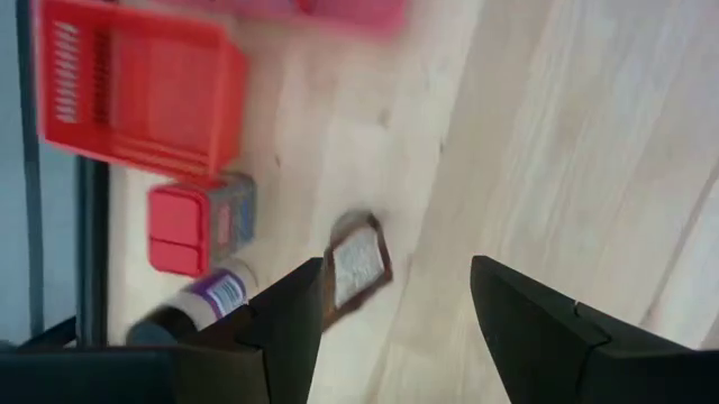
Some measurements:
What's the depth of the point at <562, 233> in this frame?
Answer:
286 millimeters from the camera.
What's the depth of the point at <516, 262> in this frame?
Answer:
298 millimeters from the camera.
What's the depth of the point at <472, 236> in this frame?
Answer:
299 millimeters from the camera.
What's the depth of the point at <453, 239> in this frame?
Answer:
303 millimeters from the camera.
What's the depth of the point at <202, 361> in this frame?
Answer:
42 millimeters from the camera.
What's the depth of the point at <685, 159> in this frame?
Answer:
259 millimeters from the camera.
